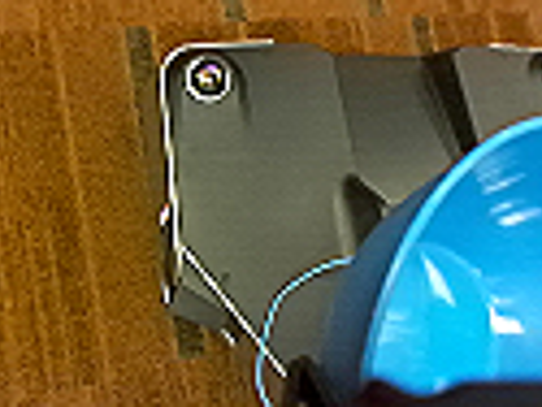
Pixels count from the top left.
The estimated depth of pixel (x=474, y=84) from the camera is 23.0 inches.
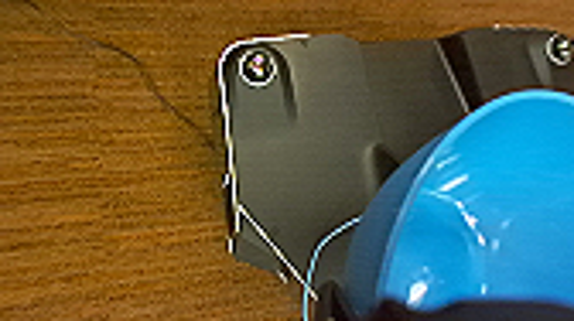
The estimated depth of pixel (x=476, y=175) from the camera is 6.4 inches.
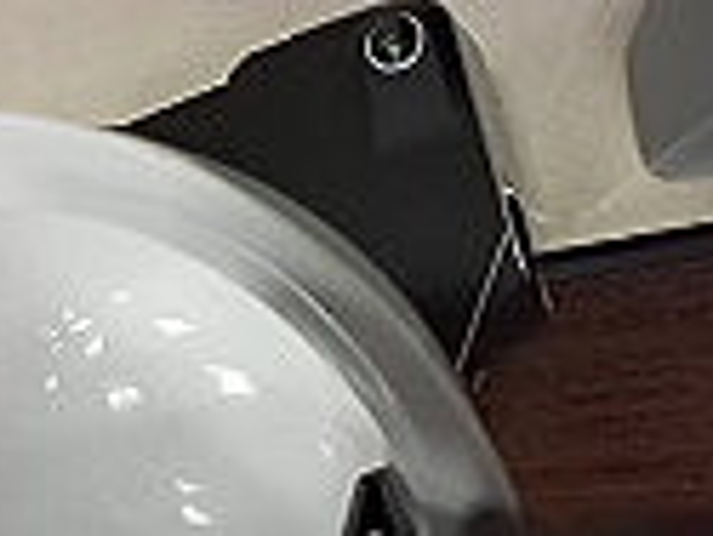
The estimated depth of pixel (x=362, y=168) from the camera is 18.2 inches.
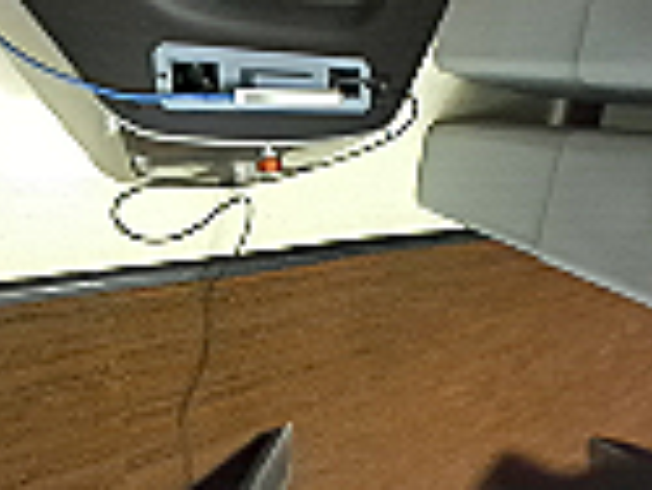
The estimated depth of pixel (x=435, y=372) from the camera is 51.9 inches.
